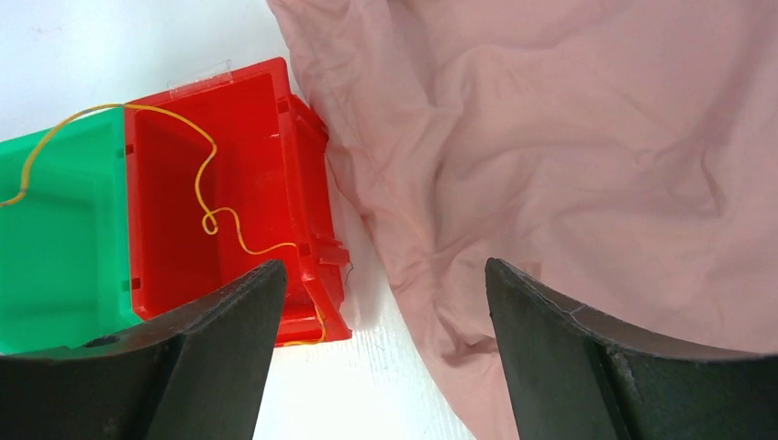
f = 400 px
The green tray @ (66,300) lies roughly 30 centimeters from the fingertips.
Straight-line range from the fingertips to the pink cloth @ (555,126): 18 centimeters.
